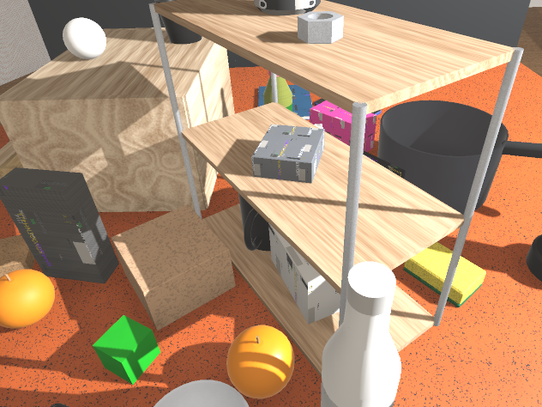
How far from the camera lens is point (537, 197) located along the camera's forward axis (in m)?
0.66

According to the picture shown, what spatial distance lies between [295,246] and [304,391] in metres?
0.17

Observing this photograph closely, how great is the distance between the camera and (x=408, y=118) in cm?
73.5

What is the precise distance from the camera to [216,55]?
2.550 feet

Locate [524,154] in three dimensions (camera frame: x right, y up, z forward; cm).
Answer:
(37.8, 7.3, 57.5)

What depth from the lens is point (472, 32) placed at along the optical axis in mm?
1164

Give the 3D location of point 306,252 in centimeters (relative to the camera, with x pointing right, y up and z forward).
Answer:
(3.2, -4.3, 35.9)

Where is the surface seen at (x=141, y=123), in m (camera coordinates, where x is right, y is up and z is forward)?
(-0.189, 0.117, 0.593)

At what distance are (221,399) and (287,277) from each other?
0.526 feet

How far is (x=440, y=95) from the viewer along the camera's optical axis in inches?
39.42

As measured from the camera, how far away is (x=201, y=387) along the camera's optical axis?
427mm

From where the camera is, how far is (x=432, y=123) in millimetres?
741

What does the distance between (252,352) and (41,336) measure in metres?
0.29

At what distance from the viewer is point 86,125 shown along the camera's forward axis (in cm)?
60.1

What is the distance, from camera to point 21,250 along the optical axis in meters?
0.61

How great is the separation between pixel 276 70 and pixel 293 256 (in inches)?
9.92
